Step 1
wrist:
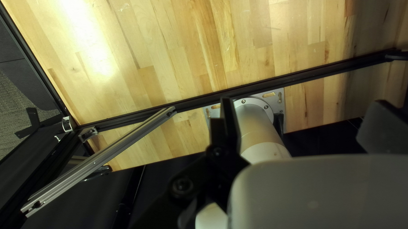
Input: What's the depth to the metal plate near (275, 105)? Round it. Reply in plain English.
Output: In this image, the depth of the metal plate near (275, 105) is roughly 53 centimeters.
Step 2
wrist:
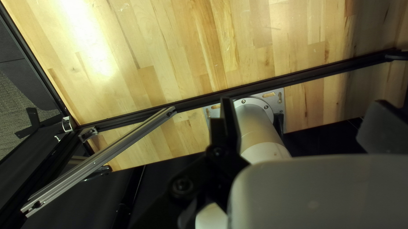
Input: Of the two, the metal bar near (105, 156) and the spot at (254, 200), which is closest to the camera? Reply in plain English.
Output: Comparing how far the metal bar near (105, 156) and the spot at (254, 200) are from the camera, the nearer is the spot at (254, 200).
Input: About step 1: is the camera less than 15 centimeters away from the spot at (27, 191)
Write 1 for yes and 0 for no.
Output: 0
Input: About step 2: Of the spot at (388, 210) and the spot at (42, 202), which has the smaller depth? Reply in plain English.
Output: Of the spot at (388, 210) and the spot at (42, 202), the camera is closer to the spot at (388, 210).
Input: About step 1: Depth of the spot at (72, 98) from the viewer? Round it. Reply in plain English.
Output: The spot at (72, 98) has a depth from the camera of 50 centimeters.
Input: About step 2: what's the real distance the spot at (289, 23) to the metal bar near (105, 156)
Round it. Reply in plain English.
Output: In the real scene, the spot at (289, 23) and the metal bar near (105, 156) are separated by 42 centimeters, point to point.
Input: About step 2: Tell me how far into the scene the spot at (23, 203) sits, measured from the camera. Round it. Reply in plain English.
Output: The estimated depth of the spot at (23, 203) from the camera is 33 centimeters.
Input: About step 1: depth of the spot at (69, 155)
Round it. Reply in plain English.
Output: The spot at (69, 155) sits 45 centimeters from the camera.
